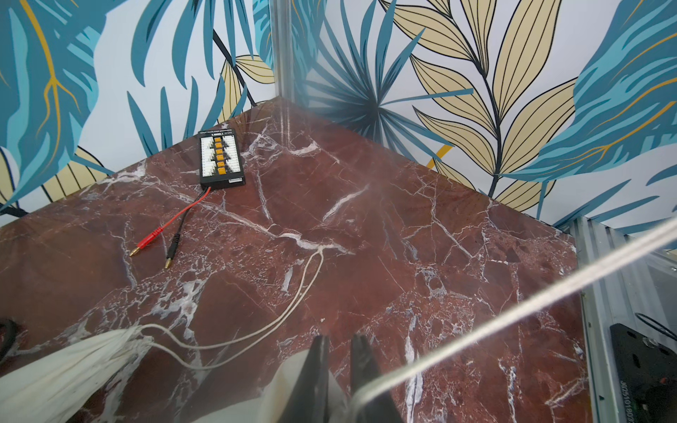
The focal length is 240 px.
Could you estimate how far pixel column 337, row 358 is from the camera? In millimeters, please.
Around 257 mm.
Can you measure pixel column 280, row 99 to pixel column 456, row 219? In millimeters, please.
Just about 478 mm.
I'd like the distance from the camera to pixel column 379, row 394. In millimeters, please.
Its depth is about 64 mm.
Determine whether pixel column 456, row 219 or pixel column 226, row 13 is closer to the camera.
Pixel column 456, row 219, it seems.
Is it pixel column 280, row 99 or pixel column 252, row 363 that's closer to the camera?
The nearer one is pixel column 252, row 363.
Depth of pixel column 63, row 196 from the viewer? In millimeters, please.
About 339 mm from the camera.
